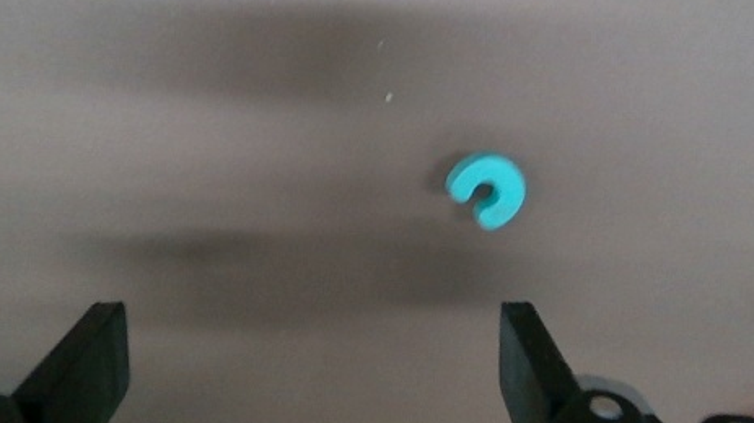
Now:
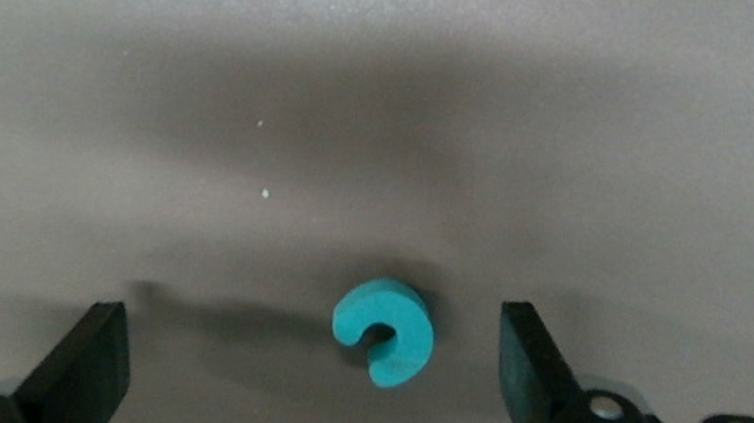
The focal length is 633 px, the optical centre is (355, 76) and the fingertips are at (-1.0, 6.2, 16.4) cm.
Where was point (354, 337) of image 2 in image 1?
[466, 196]
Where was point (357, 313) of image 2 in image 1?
[466, 178]
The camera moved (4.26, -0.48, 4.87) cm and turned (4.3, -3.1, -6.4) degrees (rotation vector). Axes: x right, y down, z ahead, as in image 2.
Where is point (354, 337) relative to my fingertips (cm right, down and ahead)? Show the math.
Match in image 1: (466, 196)
Lens distortion: small
With the camera's turn undone = (466, 196) rotated by (-4.3, 3.1, 6.4) degrees = (487, 262)
Disparity in x = 487 − 354 = 133 px
Pixels from centre = 487 − 355 = 132 px
Depth = (focal length × move right − pixels from centre × move ahead) / disparity = (633 × 4.26 − 132 × 4.87) / 133 = (2696.58 − 642.84) / 133 = 2053.74 / 133 = 15.4 cm
Right of the camera = (x − centre x) × depth / focal length = (354 − 355) × 15.4 / 633 = 0.0 cm
Down from the camera = (y − centre y) × depth / focal length = (337 − 76) × 15.4 / 633 = 6.3 cm
From the fingertips = (right, down, depth) − fingertips = (0.0, 6.3, 15.4) − (-1.0, 6.2, 16.4) = (1.0, 0.1, -1.0) cm
Would the fingertips close on that exact spot? yes
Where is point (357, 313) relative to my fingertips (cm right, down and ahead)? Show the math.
Match in image 1: (466, 178)
Lens distortion: small
With the camera's turn undone = (466, 178) rotated by (-4.3, 3.1, 6.4) degrees = (489, 243)
Disparity in x = 489 − 357 = 132 px
Pixels from centre = 489 − 355 = 134 px
Depth = (focal length × move right − pixels from centre × move ahead) / disparity = (633 × 4.26 − 134 × 4.87) / 132 = (2696.58 − 652.58) / 132 = 2044 / 132 = 15.5 cm
Right of the camera = (x − centre x) × depth / focal length = (357 − 355) × 15.5 / 633 = 0.0 cm
Down from the camera = (y − centre y) × depth / focal length = (313 − 76) × 15.5 / 633 = 5.8 cm
From the fingertips = (right, down, depth) − fingertips = (0.0, 5.8, 15.5) − (-1.0, 6.2, 16.4) = (1.0, -0.4, -0.9) cm
Would the fingertips close on that exact spot? yes
